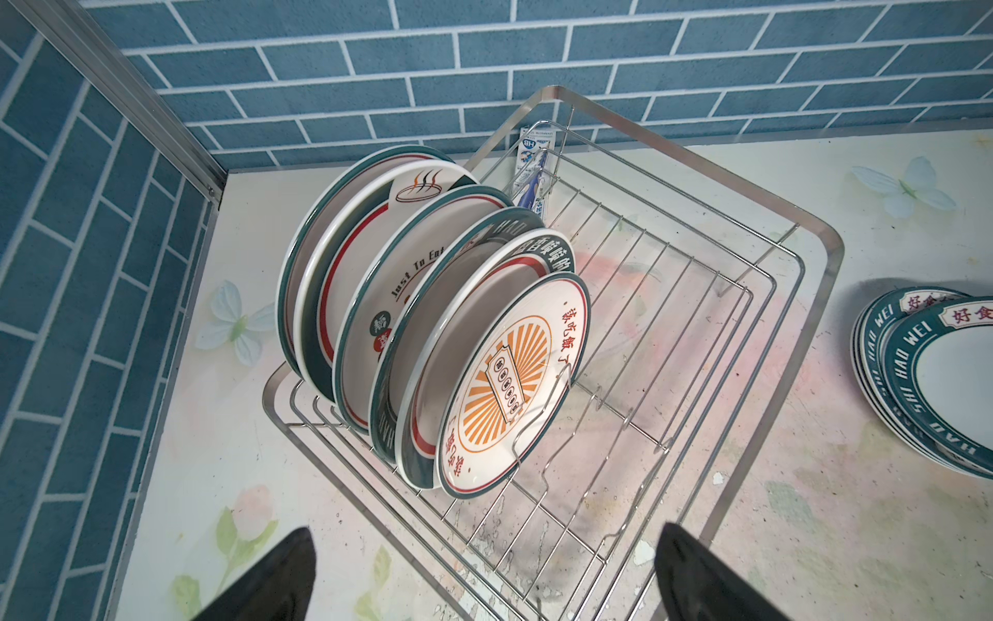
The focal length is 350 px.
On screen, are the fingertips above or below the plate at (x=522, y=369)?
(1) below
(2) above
(1) below
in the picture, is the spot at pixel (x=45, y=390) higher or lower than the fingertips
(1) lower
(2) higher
(2) higher
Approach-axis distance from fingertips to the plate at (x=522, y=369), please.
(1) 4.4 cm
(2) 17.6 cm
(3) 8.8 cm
(2) 17.6 cm
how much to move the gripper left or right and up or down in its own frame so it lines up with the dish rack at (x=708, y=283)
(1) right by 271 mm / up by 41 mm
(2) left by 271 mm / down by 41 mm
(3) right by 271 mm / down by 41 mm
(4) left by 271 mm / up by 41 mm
(3) right by 271 mm / down by 41 mm
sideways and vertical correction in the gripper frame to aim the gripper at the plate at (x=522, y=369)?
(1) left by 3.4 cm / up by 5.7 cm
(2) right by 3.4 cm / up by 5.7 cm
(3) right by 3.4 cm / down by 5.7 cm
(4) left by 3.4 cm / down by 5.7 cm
(3) right by 3.4 cm / down by 5.7 cm
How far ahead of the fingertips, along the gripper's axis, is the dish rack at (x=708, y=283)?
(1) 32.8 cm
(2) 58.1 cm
(1) 32.8 cm
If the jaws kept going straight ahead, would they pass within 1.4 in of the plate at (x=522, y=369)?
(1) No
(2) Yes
(1) No
